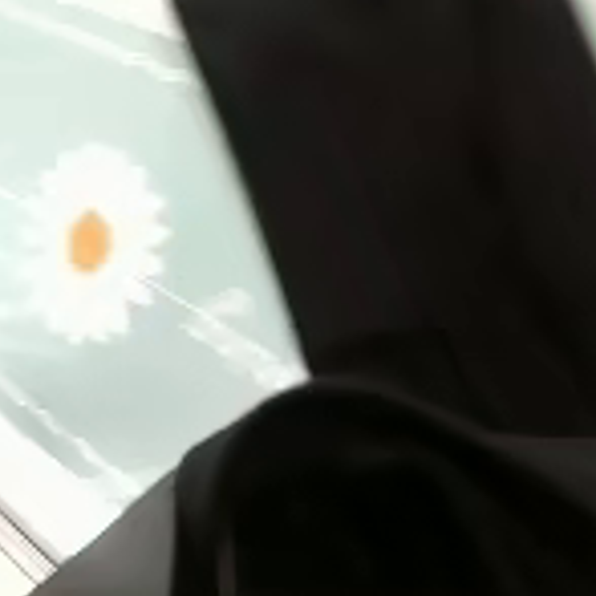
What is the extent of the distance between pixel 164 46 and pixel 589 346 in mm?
293

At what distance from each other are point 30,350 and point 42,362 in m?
0.014

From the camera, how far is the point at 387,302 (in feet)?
1.505

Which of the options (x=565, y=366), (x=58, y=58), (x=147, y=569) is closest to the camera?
(x=147, y=569)

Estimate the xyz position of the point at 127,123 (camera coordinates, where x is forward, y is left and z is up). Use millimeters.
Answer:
(557, 103, 106)

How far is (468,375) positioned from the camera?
1.433 ft

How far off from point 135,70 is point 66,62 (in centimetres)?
6.1

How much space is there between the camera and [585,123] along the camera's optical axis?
42.0 centimetres

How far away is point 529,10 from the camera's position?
43.5 cm

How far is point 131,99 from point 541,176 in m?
0.251

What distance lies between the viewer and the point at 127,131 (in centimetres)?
55.7

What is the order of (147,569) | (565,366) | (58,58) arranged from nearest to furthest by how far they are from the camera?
(147,569)
(565,366)
(58,58)

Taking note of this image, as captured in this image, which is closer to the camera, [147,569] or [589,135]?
[147,569]

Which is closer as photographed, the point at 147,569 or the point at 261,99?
the point at 147,569

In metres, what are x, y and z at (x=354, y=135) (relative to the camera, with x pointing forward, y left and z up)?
(0.475, -0.028, 0.081)

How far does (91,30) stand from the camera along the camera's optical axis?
1.887 ft

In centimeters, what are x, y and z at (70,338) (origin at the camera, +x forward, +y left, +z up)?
(57.8, 14.4, -2.6)

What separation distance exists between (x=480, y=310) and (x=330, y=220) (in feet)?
0.294

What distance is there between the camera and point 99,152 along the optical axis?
0.568m

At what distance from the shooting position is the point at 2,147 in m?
0.617

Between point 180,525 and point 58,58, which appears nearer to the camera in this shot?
point 180,525

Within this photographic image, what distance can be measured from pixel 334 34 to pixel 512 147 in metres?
0.114

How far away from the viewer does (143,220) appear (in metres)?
0.548
